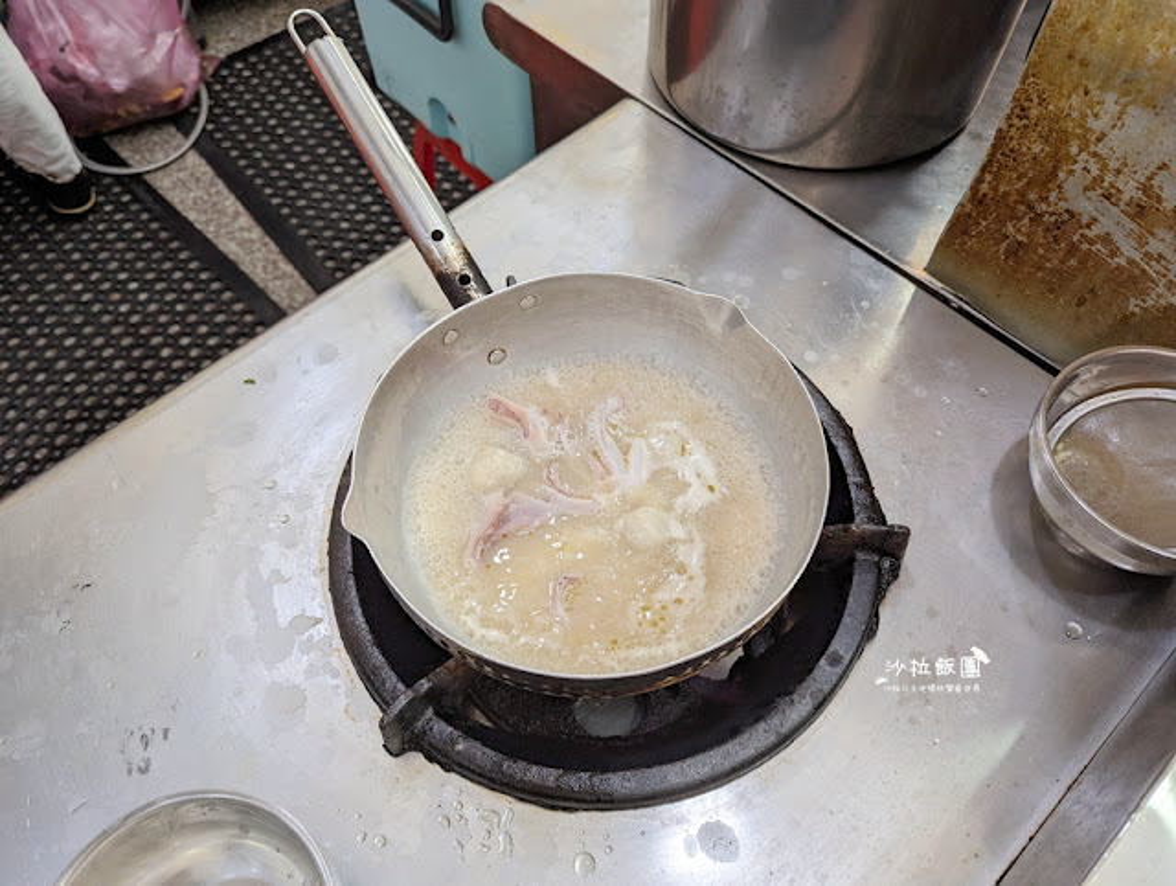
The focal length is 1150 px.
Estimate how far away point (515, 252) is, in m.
0.61
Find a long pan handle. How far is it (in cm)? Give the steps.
Location: (390, 164)
Edges: (298, 10), (471, 300)
Apparent size = √((471 − 298)² + (300 − 10)²) = 338 px
Actual size ≈ 15.9 cm
Distance from the camera = focal length × actual size ÷ apparent size = 1150 × 15.9 ÷ 338 = 54.1 cm
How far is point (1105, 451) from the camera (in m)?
0.53
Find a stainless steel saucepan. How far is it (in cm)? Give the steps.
Location: (548, 340)
Edges: (289, 26), (780, 600)
Apparent size = √((780 − 289)² + (600 − 26)²) = 755 px
Actual size ≈ 35.4 cm
Distance from the camera = focal length × actual size ÷ apparent size = 1150 × 35.4 ÷ 755 = 53.9 cm
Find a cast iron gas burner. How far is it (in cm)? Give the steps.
Location: (649, 721)
Edges: (384, 726), (875, 622)
Apparent size = √((875 − 384)² + (726 − 622)²) = 502 px
Actual size ≈ 21.1 cm
Distance from the camera = focal length × actual size ÷ apparent size = 1150 × 21.1 ÷ 502 = 48.3 cm
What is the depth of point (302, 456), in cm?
53.0
